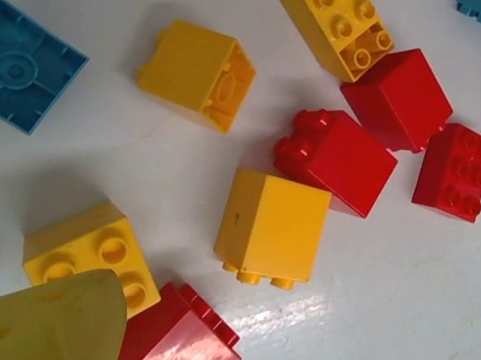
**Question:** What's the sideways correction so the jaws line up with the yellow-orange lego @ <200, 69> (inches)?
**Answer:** 1.6 in to the left

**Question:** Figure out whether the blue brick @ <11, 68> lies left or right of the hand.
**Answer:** left

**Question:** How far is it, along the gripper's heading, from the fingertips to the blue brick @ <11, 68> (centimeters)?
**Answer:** 7.5 cm

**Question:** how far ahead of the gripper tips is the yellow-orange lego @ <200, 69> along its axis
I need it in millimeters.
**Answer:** 98 mm

